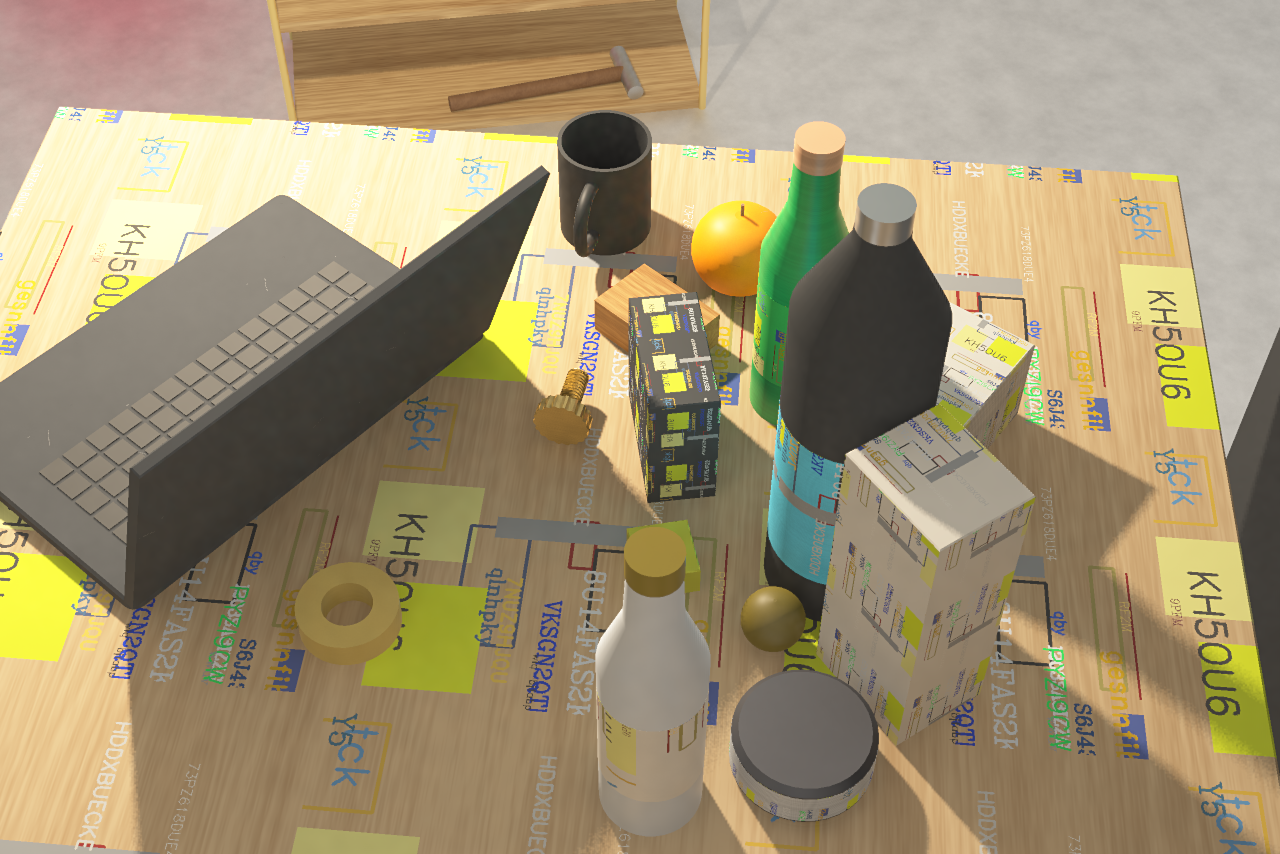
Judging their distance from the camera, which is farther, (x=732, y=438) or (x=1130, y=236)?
(x=1130, y=236)

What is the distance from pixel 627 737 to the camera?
91.9 centimetres

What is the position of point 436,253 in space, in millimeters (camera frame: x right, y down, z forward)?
(-120, -102, 1028)

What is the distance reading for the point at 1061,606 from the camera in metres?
1.10

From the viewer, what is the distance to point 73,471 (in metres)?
1.15

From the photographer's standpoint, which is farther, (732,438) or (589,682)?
(732,438)

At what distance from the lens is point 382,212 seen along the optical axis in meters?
1.33

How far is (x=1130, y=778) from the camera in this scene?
102.2 centimetres

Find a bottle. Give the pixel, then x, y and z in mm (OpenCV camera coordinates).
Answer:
(652, 693), at (6, 135, 887)

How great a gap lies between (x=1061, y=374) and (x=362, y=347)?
49.7cm

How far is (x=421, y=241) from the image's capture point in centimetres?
131.5

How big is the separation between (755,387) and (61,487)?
464mm

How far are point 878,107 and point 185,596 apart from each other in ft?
6.53

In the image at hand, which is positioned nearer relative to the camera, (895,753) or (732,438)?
(895,753)

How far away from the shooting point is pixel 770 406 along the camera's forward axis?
118.7cm

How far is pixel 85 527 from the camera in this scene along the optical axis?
1123mm

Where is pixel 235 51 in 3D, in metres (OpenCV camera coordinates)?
(-0.682, -0.634, 2.953)

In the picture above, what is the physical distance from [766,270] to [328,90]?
1.91m
